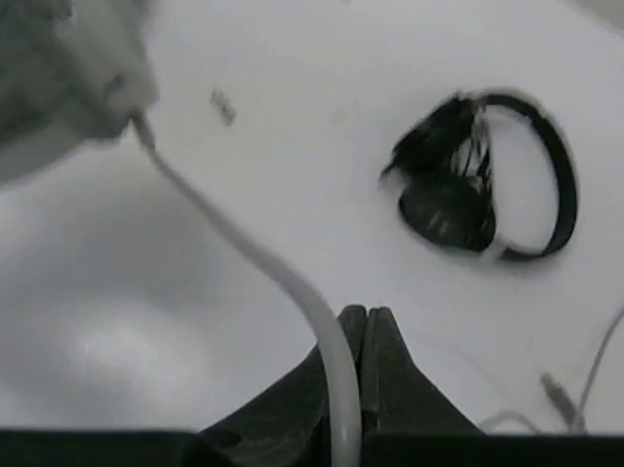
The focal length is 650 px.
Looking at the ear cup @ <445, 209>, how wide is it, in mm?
The ear cup @ <445, 209> is approximately 77 mm in width.
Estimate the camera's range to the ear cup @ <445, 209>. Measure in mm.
The ear cup @ <445, 209> lies at roughly 501 mm from the camera.
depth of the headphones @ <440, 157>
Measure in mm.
The range from the camera to the headphones @ <440, 157> is 516 mm.
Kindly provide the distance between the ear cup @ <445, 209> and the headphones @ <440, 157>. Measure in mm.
A string stretched from the ear cup @ <445, 209> to the headphones @ <440, 157> would measure 45 mm.
